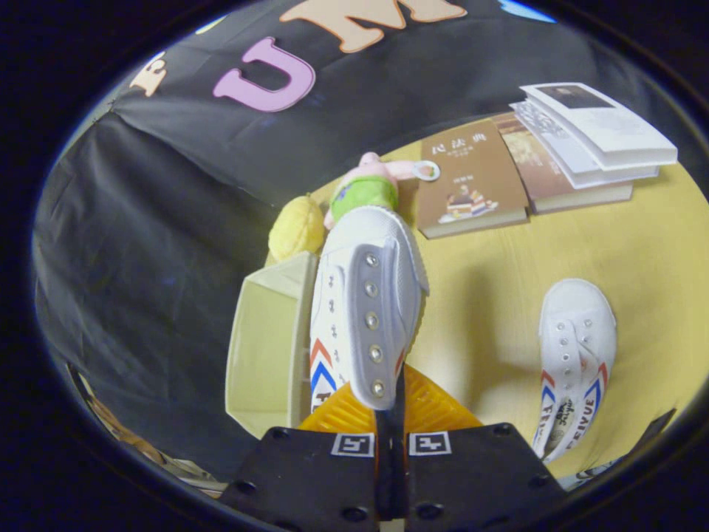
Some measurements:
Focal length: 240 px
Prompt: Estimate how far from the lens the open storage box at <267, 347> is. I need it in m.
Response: roughly 0.387m

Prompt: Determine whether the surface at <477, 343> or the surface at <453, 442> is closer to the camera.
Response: the surface at <453, 442>

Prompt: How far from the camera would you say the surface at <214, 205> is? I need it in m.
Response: roughly 0.834m

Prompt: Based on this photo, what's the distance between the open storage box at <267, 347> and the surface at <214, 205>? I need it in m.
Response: roughly 0.753m

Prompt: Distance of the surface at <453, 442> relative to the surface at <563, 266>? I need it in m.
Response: roughly 0.286m

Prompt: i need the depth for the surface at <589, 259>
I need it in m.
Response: roughly 0.191m

